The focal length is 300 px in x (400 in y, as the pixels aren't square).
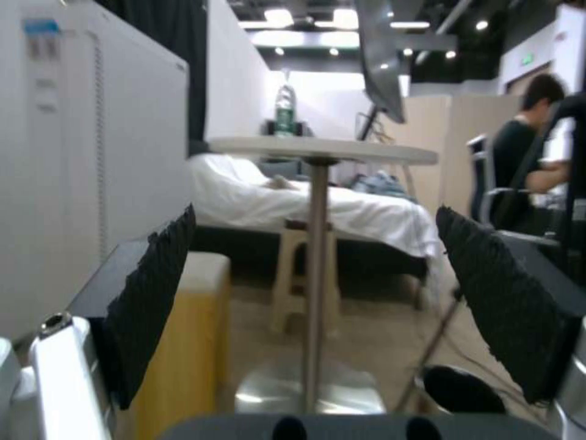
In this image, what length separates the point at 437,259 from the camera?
1.862 meters

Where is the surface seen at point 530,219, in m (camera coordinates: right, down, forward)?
(1.541, 0.010, 1.891)

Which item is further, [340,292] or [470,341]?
[340,292]

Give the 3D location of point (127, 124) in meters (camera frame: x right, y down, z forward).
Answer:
(-0.594, -0.250, 1.055)

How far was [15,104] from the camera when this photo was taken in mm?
1234

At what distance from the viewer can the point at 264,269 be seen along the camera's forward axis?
2.211 m

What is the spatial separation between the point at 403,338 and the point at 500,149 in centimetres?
114.1

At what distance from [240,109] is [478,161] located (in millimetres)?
2665

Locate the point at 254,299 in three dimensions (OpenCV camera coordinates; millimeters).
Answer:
(-251, 406, 1942)

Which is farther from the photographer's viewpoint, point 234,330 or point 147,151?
point 234,330

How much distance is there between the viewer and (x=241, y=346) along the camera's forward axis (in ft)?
4.735

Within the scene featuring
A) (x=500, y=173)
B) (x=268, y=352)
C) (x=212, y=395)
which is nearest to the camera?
(x=212, y=395)

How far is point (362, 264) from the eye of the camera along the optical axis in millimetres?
2044

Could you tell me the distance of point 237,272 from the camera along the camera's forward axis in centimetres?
226.9

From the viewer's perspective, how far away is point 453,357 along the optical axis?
1.493m

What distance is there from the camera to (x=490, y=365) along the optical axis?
1.450 m

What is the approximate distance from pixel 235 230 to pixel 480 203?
5.685 feet

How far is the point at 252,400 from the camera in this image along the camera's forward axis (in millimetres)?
1100

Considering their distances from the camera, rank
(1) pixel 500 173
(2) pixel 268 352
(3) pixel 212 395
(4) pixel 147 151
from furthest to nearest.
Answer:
(1) pixel 500 173, (2) pixel 268 352, (4) pixel 147 151, (3) pixel 212 395

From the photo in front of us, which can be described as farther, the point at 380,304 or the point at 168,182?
the point at 380,304

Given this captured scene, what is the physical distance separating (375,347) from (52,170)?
58.41 inches

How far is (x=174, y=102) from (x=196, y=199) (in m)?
0.832

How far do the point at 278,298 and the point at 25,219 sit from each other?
3.875ft
